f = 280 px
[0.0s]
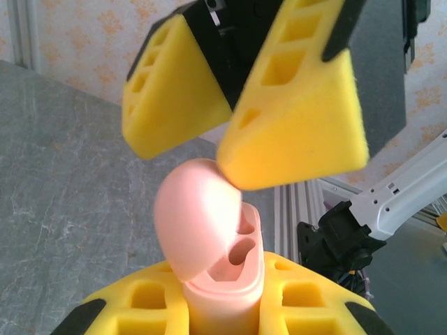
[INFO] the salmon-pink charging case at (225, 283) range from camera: 2.4 inches
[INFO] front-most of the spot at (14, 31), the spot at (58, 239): The spot at (58, 239)
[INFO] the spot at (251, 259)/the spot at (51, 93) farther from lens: The spot at (51, 93)
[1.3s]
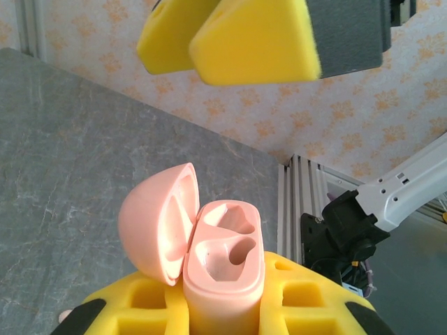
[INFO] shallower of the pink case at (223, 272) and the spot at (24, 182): The pink case at (223, 272)
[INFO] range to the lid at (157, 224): 2.3 inches
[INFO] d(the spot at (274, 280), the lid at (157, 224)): 1.3 inches
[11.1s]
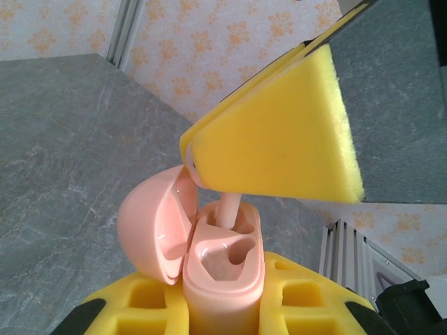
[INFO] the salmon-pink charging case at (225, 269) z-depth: 2.9 inches
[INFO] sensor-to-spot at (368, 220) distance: 26.2 inches
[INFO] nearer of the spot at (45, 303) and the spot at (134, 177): The spot at (45, 303)
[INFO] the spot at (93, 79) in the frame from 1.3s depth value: 28.6 inches
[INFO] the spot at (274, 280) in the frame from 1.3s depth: 2.7 inches
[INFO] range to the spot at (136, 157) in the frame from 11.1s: 19.4 inches
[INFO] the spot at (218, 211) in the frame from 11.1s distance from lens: 3.4 inches
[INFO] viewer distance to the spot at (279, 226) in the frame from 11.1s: 21.7 inches
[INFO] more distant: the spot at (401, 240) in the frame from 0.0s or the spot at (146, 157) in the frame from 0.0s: The spot at (401, 240) in the frame from 0.0s
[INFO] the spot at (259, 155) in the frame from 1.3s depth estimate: 26.9 inches
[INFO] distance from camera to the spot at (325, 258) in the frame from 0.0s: 17.8 inches
